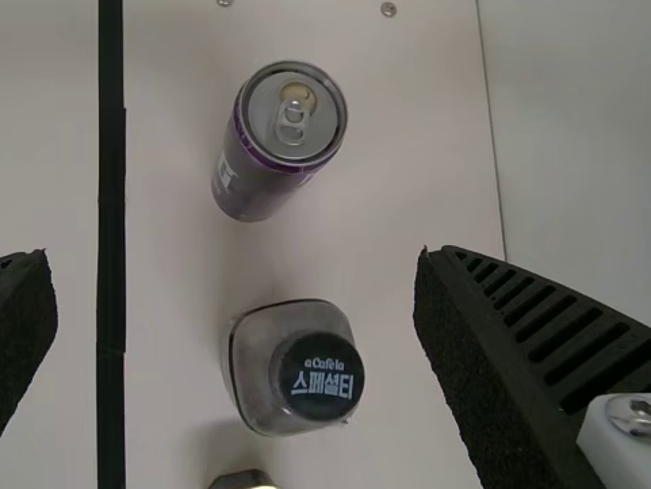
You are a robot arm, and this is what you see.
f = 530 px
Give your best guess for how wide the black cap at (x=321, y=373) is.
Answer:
3.8 cm
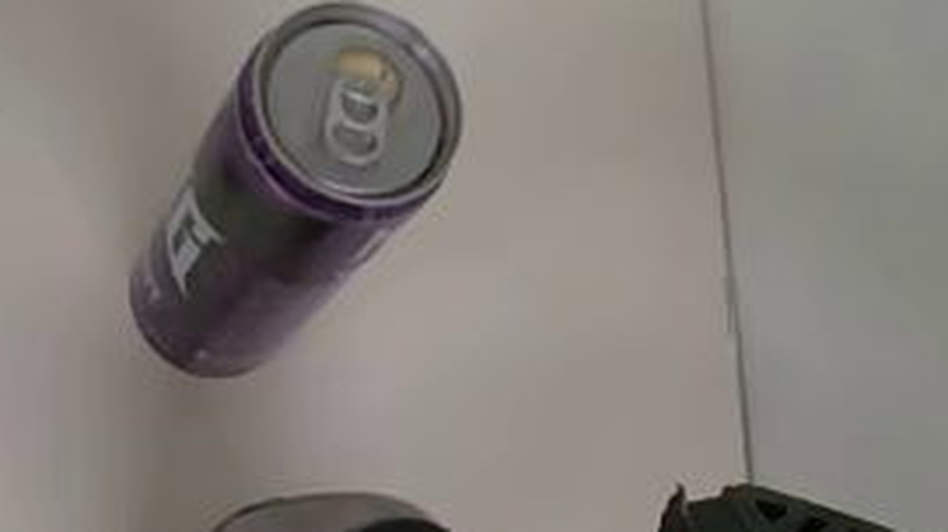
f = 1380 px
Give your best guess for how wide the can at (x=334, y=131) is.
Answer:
5.1 cm
